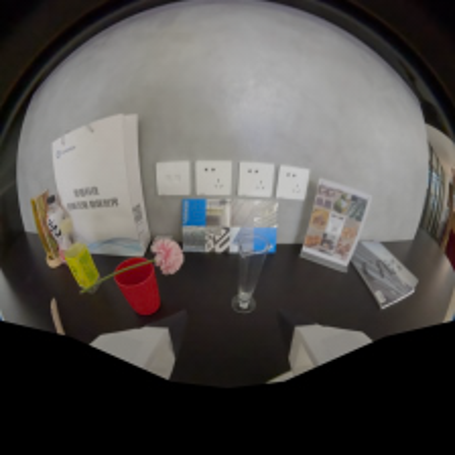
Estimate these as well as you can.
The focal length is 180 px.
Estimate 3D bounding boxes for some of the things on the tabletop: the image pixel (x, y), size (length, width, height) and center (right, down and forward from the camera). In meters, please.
1. clear glass vase: [254, 250]; [0.045, 0.032, 0.144]; [0.033, 0.087, 0.278] m

